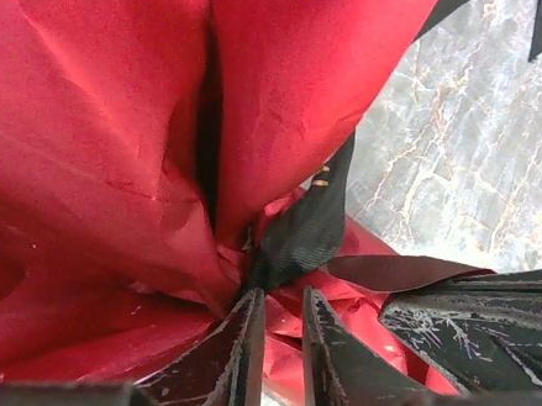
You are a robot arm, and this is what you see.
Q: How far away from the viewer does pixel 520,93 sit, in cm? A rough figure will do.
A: 29 centimetres.
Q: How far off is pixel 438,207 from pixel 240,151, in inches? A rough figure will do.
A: 7 inches.
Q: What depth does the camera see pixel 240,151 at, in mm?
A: 123 millimetres.
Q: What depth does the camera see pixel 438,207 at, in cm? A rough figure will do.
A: 26 centimetres.
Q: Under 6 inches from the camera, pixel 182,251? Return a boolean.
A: True
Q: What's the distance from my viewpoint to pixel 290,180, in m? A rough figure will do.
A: 0.13 metres.
